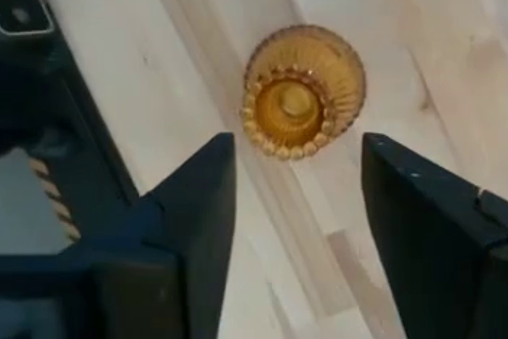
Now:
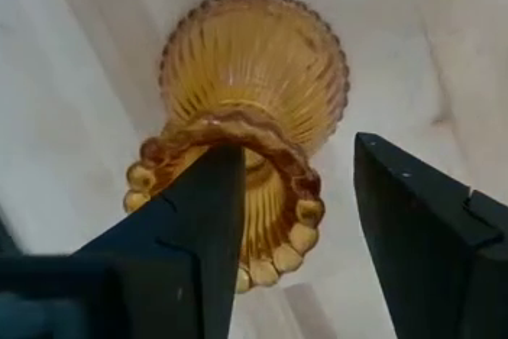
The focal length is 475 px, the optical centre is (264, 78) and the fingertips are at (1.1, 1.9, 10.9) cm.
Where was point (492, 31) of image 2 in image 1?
[452, 44]
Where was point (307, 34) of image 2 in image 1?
[332, 46]
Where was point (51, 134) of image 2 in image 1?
[170, 128]
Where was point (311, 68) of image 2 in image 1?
[341, 71]
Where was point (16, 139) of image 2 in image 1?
[147, 133]
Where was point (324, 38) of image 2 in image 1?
[347, 52]
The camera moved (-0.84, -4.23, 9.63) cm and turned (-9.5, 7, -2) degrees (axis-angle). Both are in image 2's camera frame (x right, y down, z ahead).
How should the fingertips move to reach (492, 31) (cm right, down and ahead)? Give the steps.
Same point in image 1: (452, 44)
Lens distortion: small
With the camera's turn undone = (452, 44) rotated by (9.5, -7, 2) degrees = (394, -28)
Disparity in x = 394 - 492 = -98 px
Pixels from centre = 394 - 264 = 130 px
Depth = (focal length · move right - pixels from centre · move ahead) / disparity = (475 · (-0.84) - 130 · 9.63) / (-98) = (-399 - 1251.9) / (-98) = -1650.9 / (-98) = 16.8 cm
Right of the camera = (x - centre x) · depth / focal length = (492 - 264) · 16.8 / 475 = 8.1 cm
Down from the camera = (y - centre y) · depth / focal length = (31 - 78) · 16.8 / 475 = -1.7 cm
Offset = (right, down, depth) - fingertips = (8.1, -1.7, 16.8) - (1.1, 1.9, 10.9) = (7.0, -3.6, 5.9) cm
Between the fingers? no
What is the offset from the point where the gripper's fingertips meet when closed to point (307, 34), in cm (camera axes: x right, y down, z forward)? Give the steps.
Same point in image 1: (332, 46)
Lens distortion: small
With the camera's turn undone = (332, 46) rotated by (9.5, -7, 2) degrees = (277, -33)
Disparity in y = -33 - 34 = -67 px
Pixels from centre = -33 - 78 = -111 px
Depth = (focal length · move down - pixels from centre · move ahead) / disparity = (475 · (-4.23) - (-111) · 9.63) / (-67) = (-2009.25 - (-1068.93)) / (-67) = -940.32 / (-67) = 14.0 cm
Right of the camera = (x - centre x) · depth / focal length = (307 - 264) · 14.0 / 475 = 1.3 cm
Down from the camera = (y - centre y) · depth / focal length = (34 - 78) · 14.0 / 475 = -1.3 cm
Offset = (right, down, depth) - fingertips = (1.3, -1.3, 14.0) - (1.1, 1.9, 10.9) = (0.2, -3.2, 3.1) cm
Between the fingers? no
